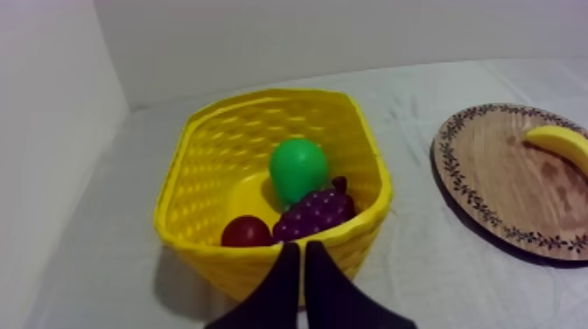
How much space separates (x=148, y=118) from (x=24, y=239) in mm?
385

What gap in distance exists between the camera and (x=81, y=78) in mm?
505

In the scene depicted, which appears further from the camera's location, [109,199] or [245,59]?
[245,59]

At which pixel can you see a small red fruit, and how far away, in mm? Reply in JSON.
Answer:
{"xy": [246, 232], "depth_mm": 305}

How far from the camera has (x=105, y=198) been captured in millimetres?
467

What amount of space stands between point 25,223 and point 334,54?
62.0cm

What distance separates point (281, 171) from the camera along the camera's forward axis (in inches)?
14.56

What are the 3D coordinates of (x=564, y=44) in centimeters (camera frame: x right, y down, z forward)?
(70.0, -31.8, 62.0)

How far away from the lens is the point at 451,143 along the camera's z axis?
422mm

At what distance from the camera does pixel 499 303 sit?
0.823 feet

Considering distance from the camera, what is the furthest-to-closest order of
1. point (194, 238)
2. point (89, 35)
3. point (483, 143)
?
point (89, 35)
point (483, 143)
point (194, 238)

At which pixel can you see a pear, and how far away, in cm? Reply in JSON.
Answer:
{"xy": [297, 168], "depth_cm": 36.5}

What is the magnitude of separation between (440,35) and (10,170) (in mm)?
795

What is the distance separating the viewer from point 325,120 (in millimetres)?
393

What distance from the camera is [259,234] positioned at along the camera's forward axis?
309mm

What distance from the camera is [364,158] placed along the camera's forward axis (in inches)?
12.67

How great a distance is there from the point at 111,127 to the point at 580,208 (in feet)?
2.591

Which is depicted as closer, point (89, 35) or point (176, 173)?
point (176, 173)

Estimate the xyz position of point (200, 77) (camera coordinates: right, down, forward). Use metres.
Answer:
(-0.194, -0.188, 0.673)
